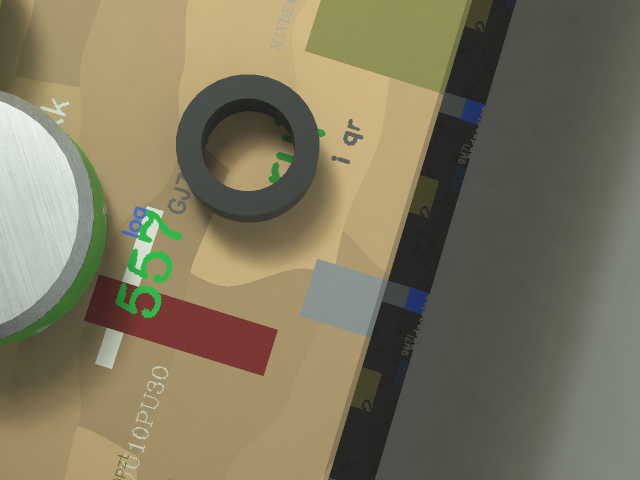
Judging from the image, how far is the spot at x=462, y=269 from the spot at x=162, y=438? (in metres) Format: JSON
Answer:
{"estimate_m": 0.729}
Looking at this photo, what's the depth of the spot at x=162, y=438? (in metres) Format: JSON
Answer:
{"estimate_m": 0.365}
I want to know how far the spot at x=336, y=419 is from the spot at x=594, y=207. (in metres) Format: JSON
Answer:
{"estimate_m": 0.302}
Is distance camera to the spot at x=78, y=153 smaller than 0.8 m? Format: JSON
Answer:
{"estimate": true}
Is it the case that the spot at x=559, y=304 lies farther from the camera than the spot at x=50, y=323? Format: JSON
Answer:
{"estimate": true}
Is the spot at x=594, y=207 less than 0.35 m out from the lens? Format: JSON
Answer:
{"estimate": false}
